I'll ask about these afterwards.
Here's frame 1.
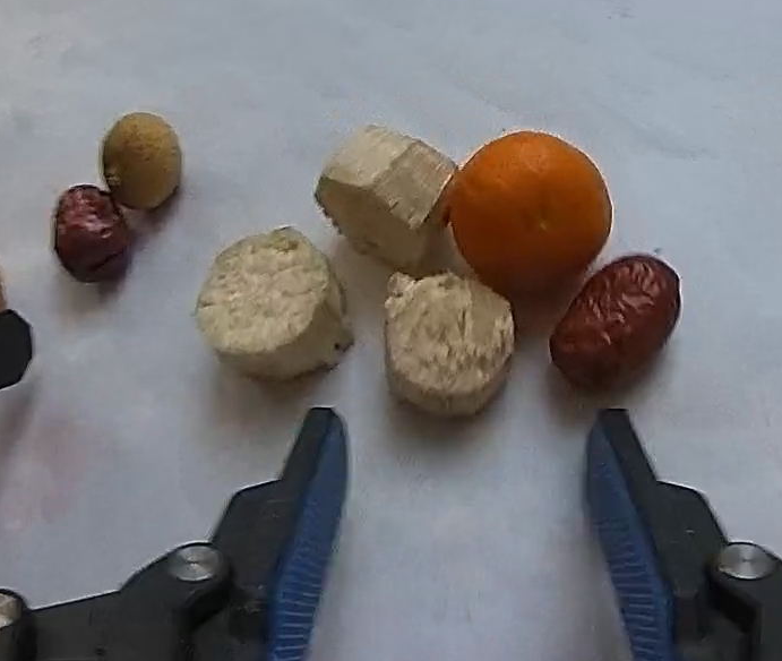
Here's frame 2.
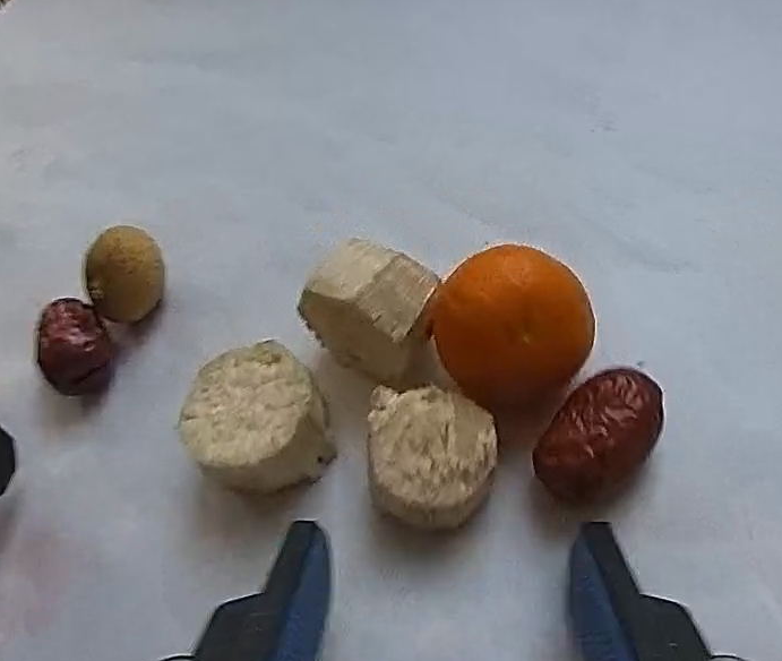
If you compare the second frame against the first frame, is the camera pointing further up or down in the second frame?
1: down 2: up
2

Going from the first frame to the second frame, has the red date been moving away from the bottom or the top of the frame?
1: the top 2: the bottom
1

